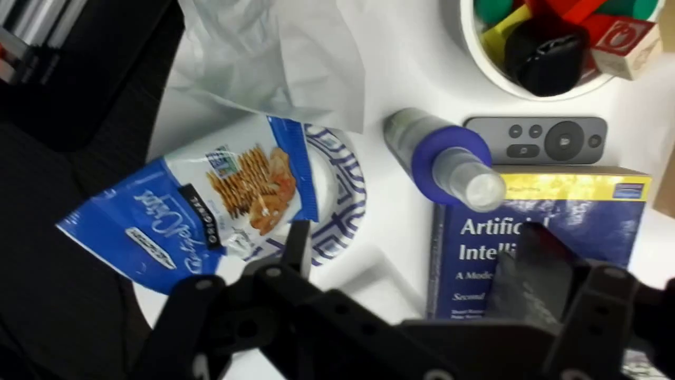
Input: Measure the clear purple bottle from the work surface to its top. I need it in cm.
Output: 19 centimeters
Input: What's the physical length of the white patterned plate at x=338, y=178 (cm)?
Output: 11 centimeters
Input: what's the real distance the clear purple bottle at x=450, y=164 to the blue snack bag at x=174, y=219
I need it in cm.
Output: 21 centimeters
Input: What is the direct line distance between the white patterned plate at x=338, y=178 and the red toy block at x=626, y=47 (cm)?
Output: 24 centimeters
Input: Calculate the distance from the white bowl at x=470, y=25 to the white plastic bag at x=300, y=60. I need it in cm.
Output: 13 centimeters
